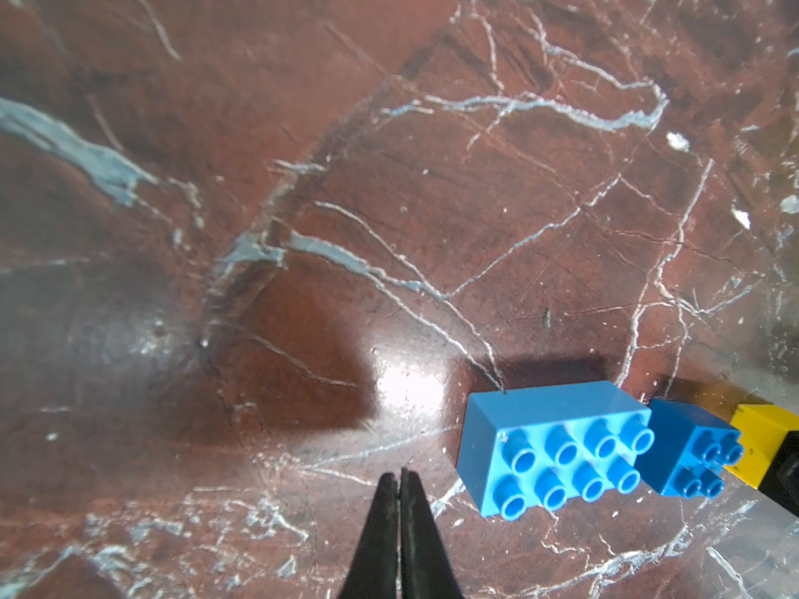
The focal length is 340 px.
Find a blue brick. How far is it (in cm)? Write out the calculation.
Location: (553, 445)
Endpoints: (458, 459), (652, 441)
Span in pixels = √((652 - 458)² + (459 - 441)²) = 195 px
True span ≈ 6.7 cm
Distance from the camera = focal length × true span / span in pixels = 340 × 6.7 / 195 = 11.7 cm
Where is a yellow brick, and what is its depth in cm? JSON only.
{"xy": [763, 422], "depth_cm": 16.4}
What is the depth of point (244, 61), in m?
0.07
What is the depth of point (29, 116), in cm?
6.7
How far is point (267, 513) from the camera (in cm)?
11.0
